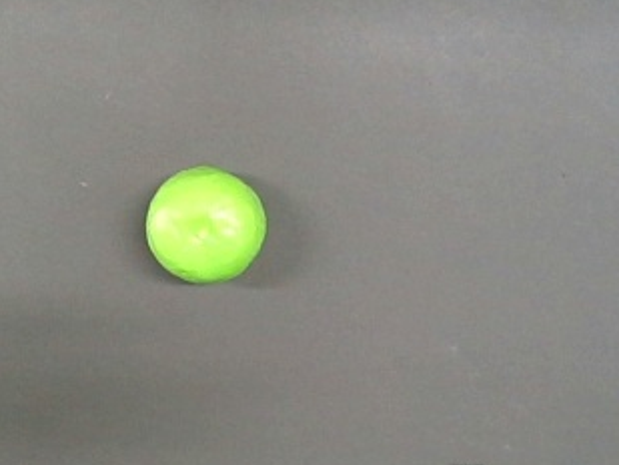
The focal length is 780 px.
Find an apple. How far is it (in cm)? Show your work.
Location: (203, 227)
Endpoints: (145, 225), (267, 225)
Size in the image = 267 - 145 = 122 px
Real size ~ 7.8 cm
Depth = focal length * real size / size in the image = 780 * 7.8 / 122 = 49.9 cm
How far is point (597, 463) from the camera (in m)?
0.575
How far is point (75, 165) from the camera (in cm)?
54.6
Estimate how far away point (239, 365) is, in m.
0.567
